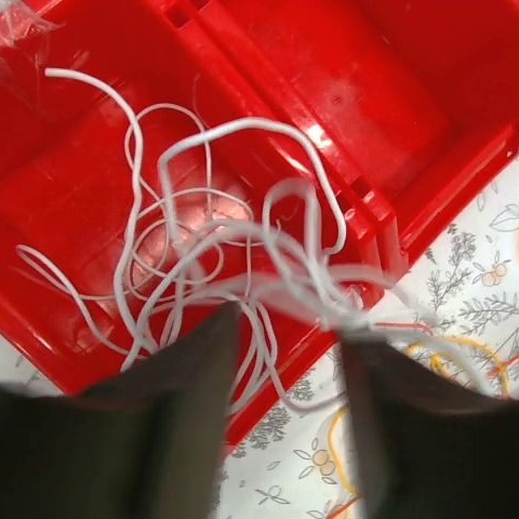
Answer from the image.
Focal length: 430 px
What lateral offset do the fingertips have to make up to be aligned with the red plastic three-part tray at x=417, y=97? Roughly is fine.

8 cm to the right

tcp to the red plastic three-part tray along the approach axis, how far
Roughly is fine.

15 cm

